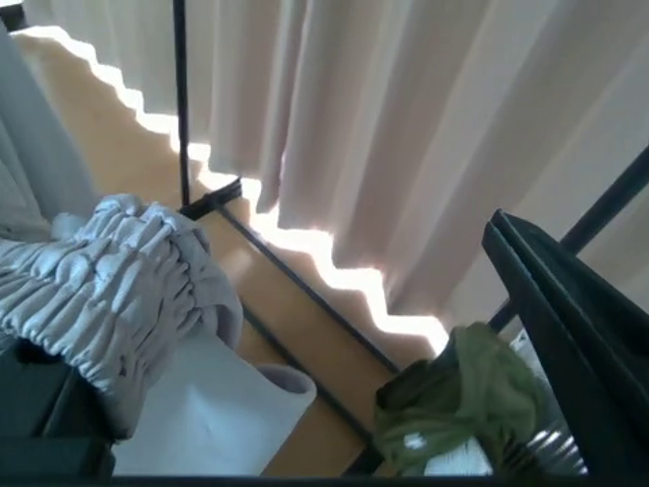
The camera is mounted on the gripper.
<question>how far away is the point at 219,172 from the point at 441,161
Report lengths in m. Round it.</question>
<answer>0.61</answer>
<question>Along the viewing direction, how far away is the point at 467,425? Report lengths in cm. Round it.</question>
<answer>46</answer>
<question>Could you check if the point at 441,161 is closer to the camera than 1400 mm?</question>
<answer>Yes</answer>
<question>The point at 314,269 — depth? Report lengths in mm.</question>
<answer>1072</answer>
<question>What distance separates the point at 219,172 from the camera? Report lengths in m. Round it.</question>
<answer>1.17</answer>
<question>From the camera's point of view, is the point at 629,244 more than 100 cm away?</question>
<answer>No</answer>
